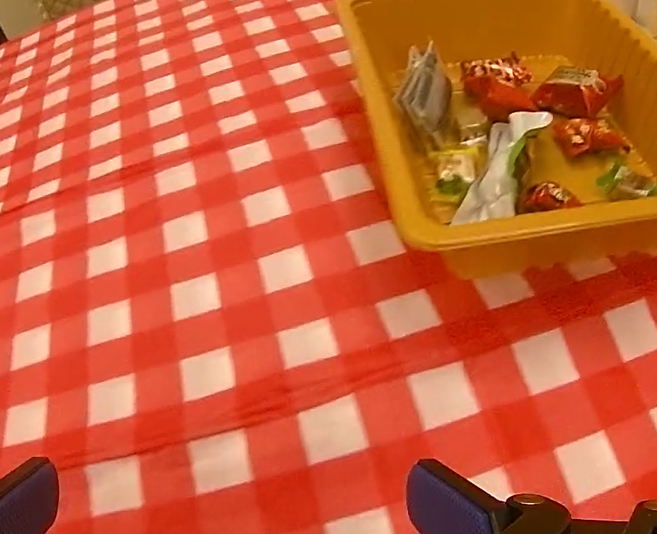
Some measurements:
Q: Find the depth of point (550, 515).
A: 8.5 cm
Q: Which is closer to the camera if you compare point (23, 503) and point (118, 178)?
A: point (23, 503)
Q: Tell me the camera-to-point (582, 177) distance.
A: 36.3 cm
